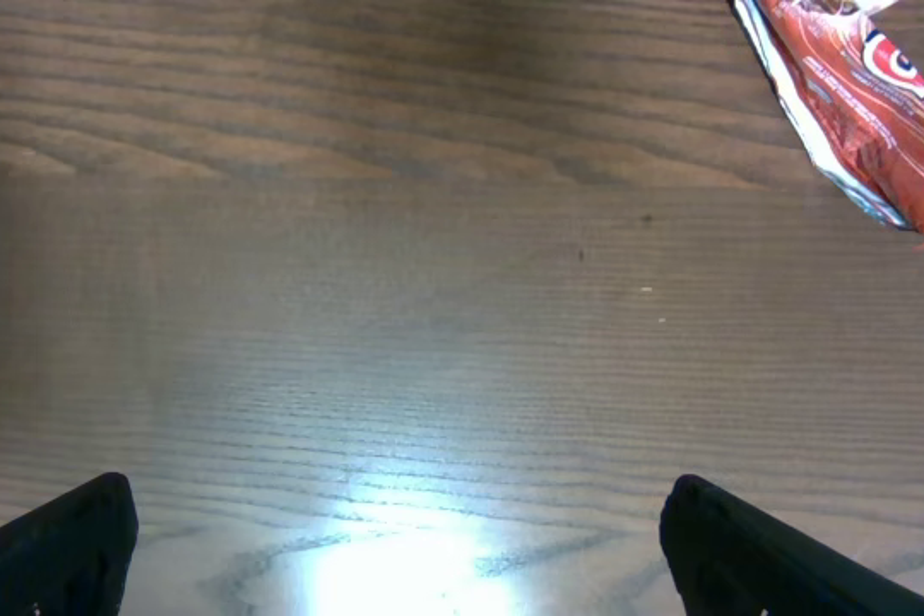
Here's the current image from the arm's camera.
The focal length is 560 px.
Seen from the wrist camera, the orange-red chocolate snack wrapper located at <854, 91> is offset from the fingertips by 8.9 inches right.
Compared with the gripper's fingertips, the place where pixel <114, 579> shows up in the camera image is lower.
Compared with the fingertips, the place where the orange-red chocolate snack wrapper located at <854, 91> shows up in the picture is higher.
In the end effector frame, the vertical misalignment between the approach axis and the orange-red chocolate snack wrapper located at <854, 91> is 1.9 inches up.
